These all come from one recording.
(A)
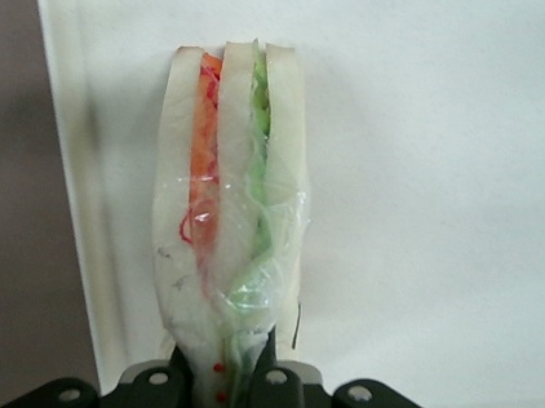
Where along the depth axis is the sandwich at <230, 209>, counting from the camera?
133 mm
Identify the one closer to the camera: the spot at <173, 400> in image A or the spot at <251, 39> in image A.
the spot at <173, 400> in image A
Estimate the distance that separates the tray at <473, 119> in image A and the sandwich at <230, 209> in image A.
133 mm
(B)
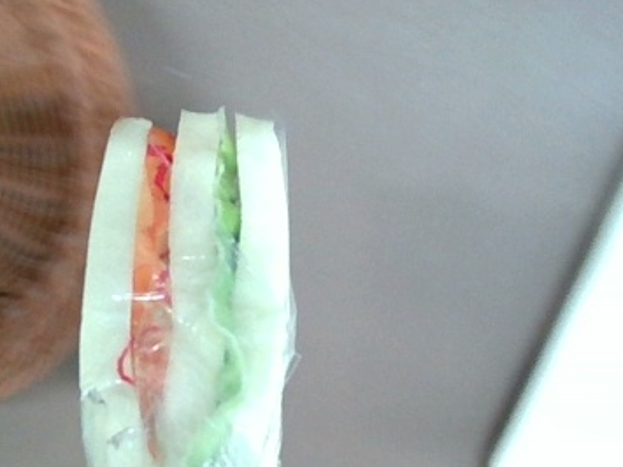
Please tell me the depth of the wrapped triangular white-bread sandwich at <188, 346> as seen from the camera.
128 mm
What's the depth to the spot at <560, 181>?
395 mm
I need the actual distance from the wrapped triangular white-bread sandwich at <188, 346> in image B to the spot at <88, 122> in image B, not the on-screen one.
247 mm
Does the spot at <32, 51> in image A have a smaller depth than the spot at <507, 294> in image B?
yep
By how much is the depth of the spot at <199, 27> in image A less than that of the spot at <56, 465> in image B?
224 mm
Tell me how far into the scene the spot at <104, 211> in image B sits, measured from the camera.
146 mm
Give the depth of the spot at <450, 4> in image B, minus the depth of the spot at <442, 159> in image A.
147 mm
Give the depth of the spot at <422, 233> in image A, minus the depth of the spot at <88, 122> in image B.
-113 mm
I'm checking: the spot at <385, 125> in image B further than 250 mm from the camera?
yep
